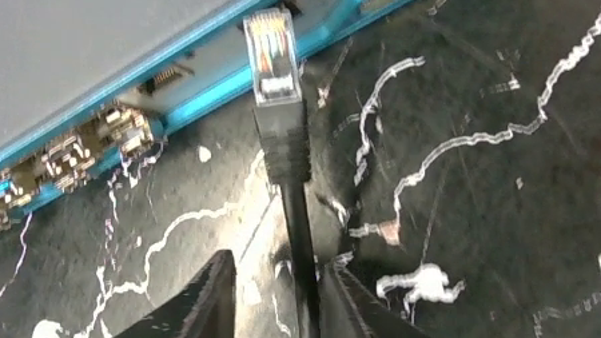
Prompt: How much is the width of the plug? Tell me briefly.
Response: 0.011 m or so.

Prompt: Give me a length estimate for the plug. Tell me briefly.
Response: About 0.042 m.

Prompt: Checking: how far is the desk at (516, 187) from the switch at (48, 14)? Tell me briefly.
Response: 0.137 m

